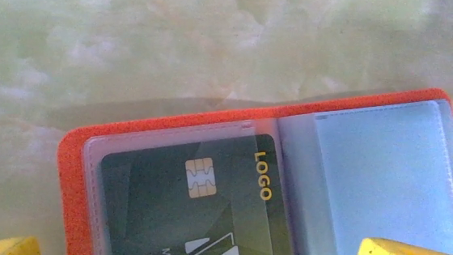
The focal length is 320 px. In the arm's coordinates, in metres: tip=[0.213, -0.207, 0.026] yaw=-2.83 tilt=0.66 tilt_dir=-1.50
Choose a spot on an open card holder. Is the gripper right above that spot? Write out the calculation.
Open card holder: pixel (71, 208)
Going straight down, the gripper lands at: (197, 234)
Error right in the picture ≈ -0.037 m
Error up in the picture ≈ 0.008 m
Picture right, in the arm's axes = (cos(yaw), sin(yaw)) = (cos(-2.83), sin(-2.83)) = (-0.952, -0.307)
Picture up, in the arm's axes = (-sin(yaw), cos(yaw)) = (0.307, -0.952)
Move = error right × picture right + error up × picture up = -0.037 × (-0.952, -0.307) + 0.008 × (0.307, -0.952) = (0.038, 0.004) m
New position = tip + move = (0.213, -0.207) + (0.038, 0.004) = (0.251, -0.203) m
Length of the move = √(0.038² + 0.004²) = 0.038 m
Lined up (within 0.02 m)? 0.038 ≥ 0.02, so no
